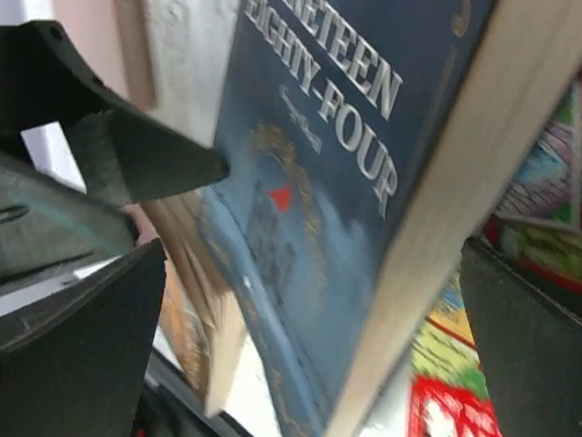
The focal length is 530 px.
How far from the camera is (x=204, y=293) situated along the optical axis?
0.972 feet

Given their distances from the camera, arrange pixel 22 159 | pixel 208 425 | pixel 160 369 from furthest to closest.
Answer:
pixel 160 369 > pixel 208 425 > pixel 22 159

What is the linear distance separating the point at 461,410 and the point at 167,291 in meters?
0.218

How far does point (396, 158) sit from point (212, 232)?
17.4 cm

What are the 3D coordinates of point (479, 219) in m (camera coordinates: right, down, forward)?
(0.050, 0.000, 0.137)

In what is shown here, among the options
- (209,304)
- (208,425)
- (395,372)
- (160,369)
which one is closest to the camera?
(395,372)

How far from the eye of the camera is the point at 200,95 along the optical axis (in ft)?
0.992

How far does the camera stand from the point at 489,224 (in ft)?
0.449

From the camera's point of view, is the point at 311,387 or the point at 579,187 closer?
the point at 579,187

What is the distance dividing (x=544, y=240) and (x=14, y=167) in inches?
6.21

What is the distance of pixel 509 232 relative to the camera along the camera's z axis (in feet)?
0.432

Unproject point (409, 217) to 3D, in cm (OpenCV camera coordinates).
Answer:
(2.9, 0.0, 13.1)

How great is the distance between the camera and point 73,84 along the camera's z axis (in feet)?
0.851

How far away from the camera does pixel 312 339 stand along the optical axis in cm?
19.3

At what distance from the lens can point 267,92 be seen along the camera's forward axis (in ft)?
0.659

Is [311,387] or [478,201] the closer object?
[478,201]

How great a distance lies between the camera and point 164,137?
258mm

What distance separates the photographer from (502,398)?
120 mm

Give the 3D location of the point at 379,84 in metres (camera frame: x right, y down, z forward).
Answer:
(0.023, -0.034, 0.133)

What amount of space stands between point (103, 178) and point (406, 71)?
0.635ft

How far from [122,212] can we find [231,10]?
13.1 cm

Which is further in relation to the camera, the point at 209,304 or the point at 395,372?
the point at 209,304

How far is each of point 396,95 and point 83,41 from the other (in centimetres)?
37.5
